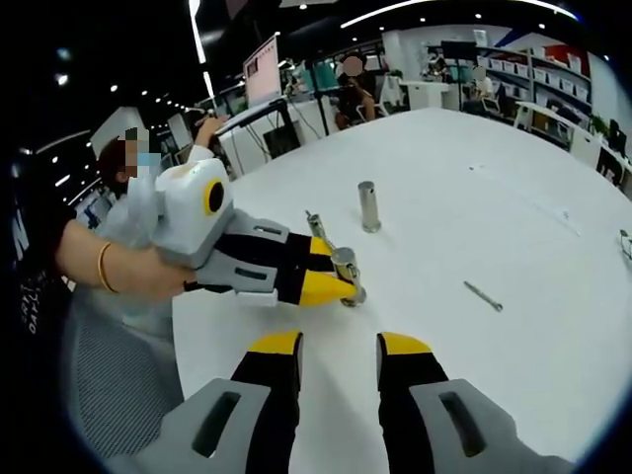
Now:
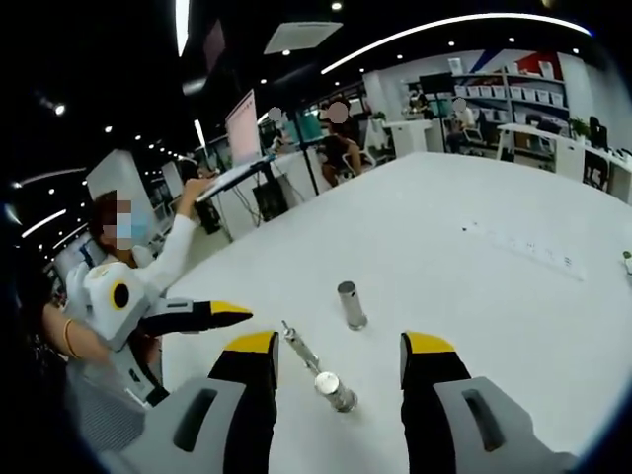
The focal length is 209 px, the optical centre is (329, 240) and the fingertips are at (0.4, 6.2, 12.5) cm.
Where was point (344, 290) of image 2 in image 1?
[364, 186]
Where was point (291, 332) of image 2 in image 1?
[315, 218]
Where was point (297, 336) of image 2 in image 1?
[320, 221]
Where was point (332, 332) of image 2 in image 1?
[347, 231]
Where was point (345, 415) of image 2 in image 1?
[352, 309]
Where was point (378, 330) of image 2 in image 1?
[390, 237]
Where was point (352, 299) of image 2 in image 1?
[370, 196]
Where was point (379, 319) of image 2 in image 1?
[392, 230]
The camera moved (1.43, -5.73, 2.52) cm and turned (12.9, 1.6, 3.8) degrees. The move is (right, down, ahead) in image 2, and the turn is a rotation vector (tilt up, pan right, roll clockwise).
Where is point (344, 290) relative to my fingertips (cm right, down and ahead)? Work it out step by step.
Match in image 1: (364, 186)
Lens distortion: small
Corrected for the turn = (364, 186) rotated by (-12.9, -1.6, -3.8) degrees = (355, 232)
Parallax in y = 232 - 290 = -58 px
Pixels from centre = 232 - 240 = -8 px
Depth = (focal length · move down - pixels from centre · move ahead) / parallax = (209 · (-5.73) - (-8) · 2.52) / (-58) = (-1197.57 - (-20.16)) / (-58) = -1177.41 / (-58) = 20.3 cm
Right of the camera = (x - centre x) · depth / focal length = (344 - 329) · 20.3 / 209 = 1.5 cm
Down from the camera = (y - centre y) · depth / focal length = (290 - 240) · 20.3 / 209 = 4.9 cm
From the fingertips = (right, down, depth) - fingertips = (1.5, 4.9, 20.3) - (0.4, 6.2, 12.5) = (1.1, -1.3, 7.8) cm
Between the fingers? no
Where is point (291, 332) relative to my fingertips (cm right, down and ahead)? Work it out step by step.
Match in image 1: (315, 218)
Lens distortion: too large to triangulate
Depth ≈ 17.9 cm
Right of the camera ≈ -3.5 cm
Down from the camera ≈ 8.6 cm
From the fingertips = (right, down, depth) - fingertips = (-3.5, 8.6, 17.9) - (0.4, 6.2, 12.5) = (-3.9, 2.4, 5.4) cm
Between the fingers? no
